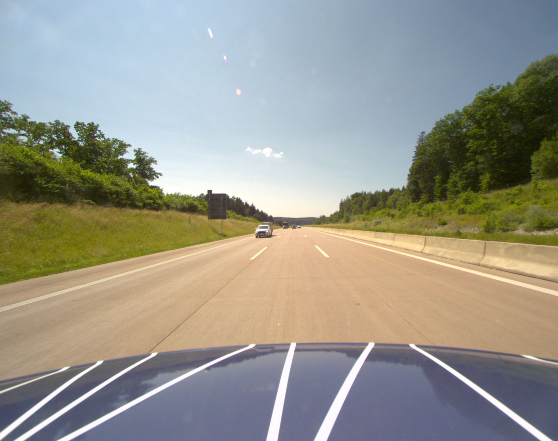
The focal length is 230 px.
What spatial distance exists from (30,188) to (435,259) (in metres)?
26.2

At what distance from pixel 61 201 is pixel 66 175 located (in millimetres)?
3006

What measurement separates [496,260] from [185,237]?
89.6ft

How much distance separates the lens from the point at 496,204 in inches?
1590

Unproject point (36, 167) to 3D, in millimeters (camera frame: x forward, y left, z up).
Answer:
(18757, 18112, 3930)

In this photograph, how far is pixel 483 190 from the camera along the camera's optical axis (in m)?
56.7

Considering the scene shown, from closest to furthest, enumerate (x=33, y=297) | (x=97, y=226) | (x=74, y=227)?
1. (x=33, y=297)
2. (x=74, y=227)
3. (x=97, y=226)

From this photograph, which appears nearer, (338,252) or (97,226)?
(338,252)

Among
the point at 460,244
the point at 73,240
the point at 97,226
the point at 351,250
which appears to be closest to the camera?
the point at 460,244

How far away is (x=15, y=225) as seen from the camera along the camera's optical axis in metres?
13.4

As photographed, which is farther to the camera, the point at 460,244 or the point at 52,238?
the point at 52,238

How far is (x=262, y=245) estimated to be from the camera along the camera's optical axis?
18.9m

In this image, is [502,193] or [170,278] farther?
[502,193]

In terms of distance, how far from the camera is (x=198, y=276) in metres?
7.98

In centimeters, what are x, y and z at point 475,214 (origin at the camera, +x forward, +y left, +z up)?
(4187, -3770, 107)

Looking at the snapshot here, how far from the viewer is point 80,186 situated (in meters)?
21.7

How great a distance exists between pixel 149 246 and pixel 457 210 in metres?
59.3

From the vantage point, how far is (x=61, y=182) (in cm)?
2009

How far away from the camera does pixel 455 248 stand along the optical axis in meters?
8.52

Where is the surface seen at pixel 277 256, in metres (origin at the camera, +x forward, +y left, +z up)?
(11.96, 0.05, -1.91)

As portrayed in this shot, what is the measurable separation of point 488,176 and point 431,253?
2579 inches

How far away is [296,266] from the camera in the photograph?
9062 millimetres

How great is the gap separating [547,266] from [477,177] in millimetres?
74746
